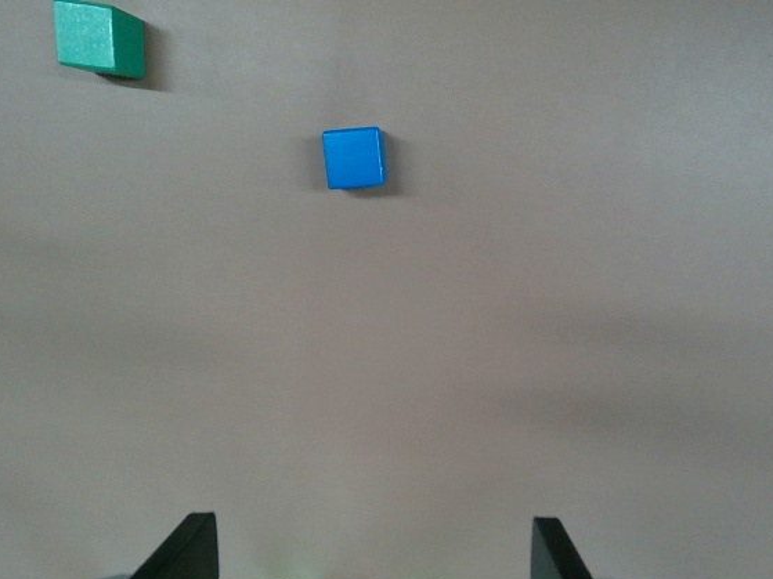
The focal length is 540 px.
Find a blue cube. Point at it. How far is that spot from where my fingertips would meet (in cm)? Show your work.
Where the fingertips would meet: pixel (380, 528), depth ≈ 16.4 cm
Blue cube: pixel (351, 151), depth ≈ 46.7 cm
Ahead = object depth - fingertip depth = 46.7 - 16.4 = 30.3 cm
Right of the fingertips ≈ -4.5 cm
Down from the fingertips ≈ -22.0 cm
Straight-line distance = sqrt(ahead^2 + right^2 + down^2) = sqrt(30.3^2 + (-4.5)^2 + (-22.0)^2) = 37.7 cm
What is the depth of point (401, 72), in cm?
49.1
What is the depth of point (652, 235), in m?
0.53
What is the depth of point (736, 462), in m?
0.61
